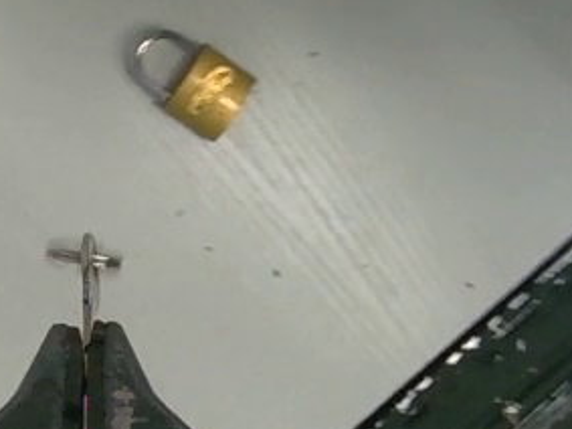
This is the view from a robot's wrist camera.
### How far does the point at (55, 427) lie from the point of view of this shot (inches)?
Around 3.6 inches

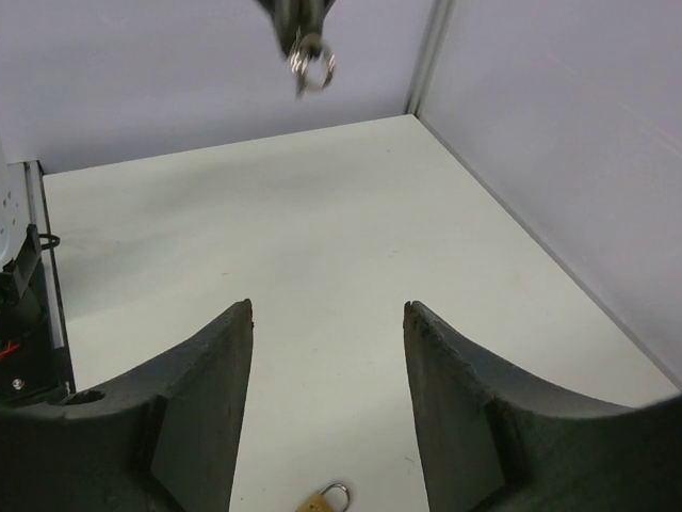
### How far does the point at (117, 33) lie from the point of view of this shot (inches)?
Around 25.5 inches

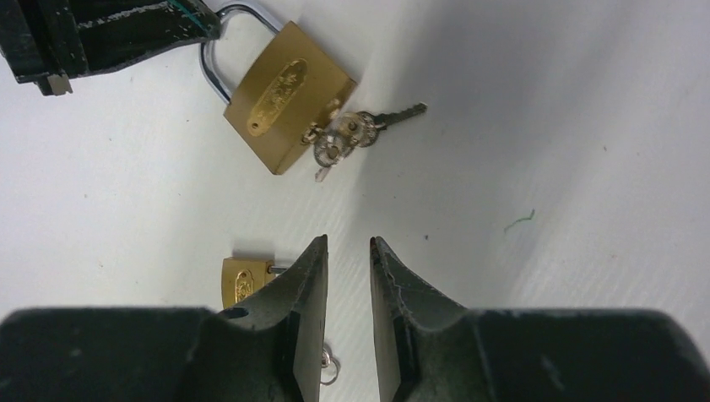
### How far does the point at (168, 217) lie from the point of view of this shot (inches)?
Around 9.7 inches

